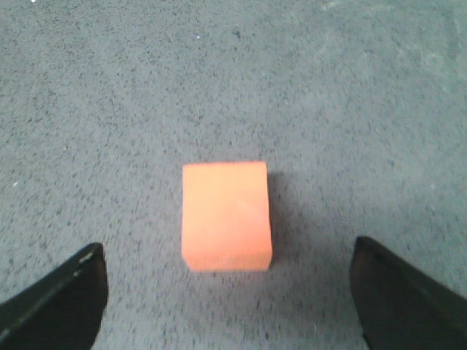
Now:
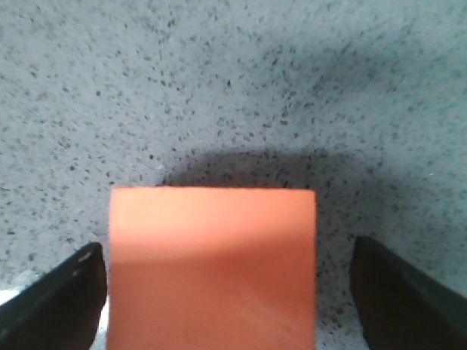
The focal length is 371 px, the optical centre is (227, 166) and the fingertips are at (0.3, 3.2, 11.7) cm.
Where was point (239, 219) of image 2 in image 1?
[234, 176]
